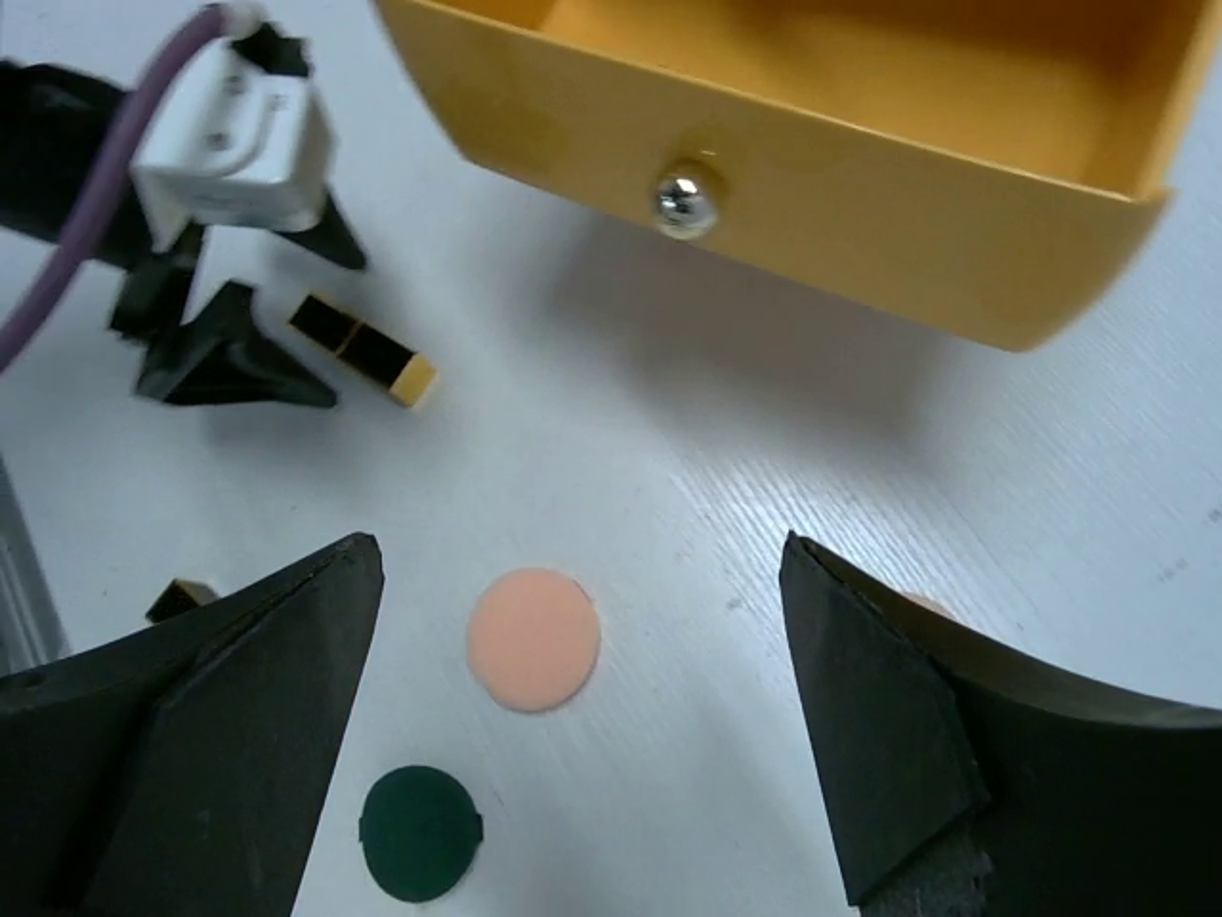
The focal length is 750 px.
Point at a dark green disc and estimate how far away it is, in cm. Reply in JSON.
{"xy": [422, 826], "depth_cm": 31.3}
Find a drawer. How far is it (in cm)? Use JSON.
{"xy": [948, 163], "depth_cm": 17.6}
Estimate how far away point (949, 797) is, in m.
0.08
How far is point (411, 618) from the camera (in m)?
0.34
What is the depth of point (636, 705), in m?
0.32
